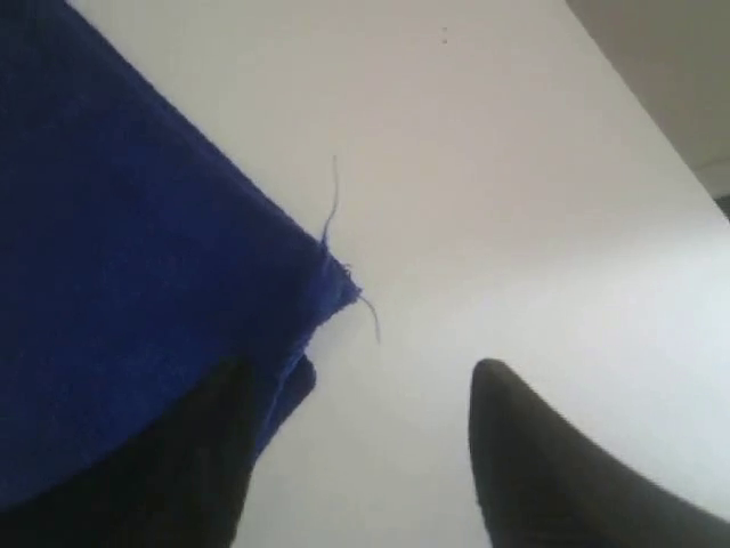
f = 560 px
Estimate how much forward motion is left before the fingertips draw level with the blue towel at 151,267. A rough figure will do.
The remaining forward travel before the fingers are even with the blue towel at 151,267 is 6 centimeters.
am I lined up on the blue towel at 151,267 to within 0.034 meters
no
